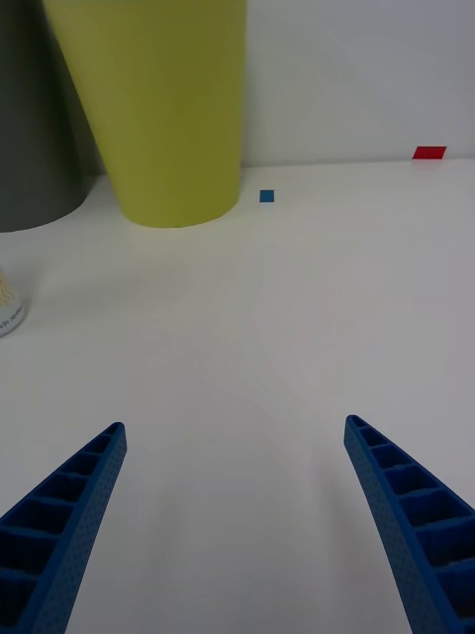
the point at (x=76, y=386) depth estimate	29.2 centimetres
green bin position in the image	(x=163, y=110)
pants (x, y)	no pants in this image
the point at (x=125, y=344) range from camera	32.4 centimetres
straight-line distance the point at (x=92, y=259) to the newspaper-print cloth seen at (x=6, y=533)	newspaper-print cloth not visible
